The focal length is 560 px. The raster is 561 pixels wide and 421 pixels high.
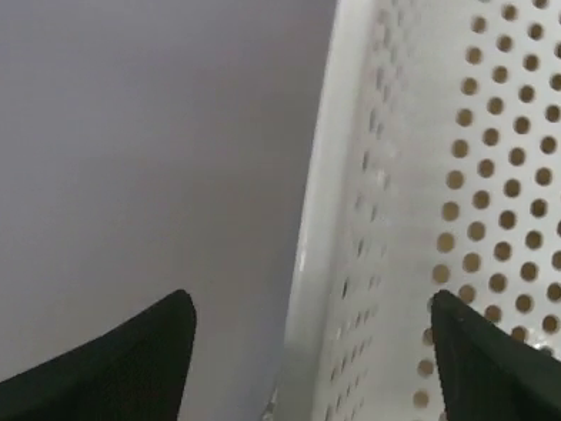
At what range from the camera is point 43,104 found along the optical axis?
25.0cm

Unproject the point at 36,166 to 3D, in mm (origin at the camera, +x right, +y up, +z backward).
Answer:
(-104, 19, -250)

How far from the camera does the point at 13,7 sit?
254 millimetres

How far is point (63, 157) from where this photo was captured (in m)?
0.248

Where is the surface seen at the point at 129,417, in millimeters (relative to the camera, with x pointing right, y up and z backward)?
(-27, -38, -103)

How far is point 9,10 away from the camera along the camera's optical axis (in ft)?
0.834

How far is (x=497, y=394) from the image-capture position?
8.5cm

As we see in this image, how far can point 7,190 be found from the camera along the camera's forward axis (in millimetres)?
252

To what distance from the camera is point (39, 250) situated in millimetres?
249

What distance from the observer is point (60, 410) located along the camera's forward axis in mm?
79

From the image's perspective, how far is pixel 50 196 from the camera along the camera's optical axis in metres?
0.248

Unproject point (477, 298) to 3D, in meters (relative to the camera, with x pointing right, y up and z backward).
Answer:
(0.084, -0.038, -0.230)
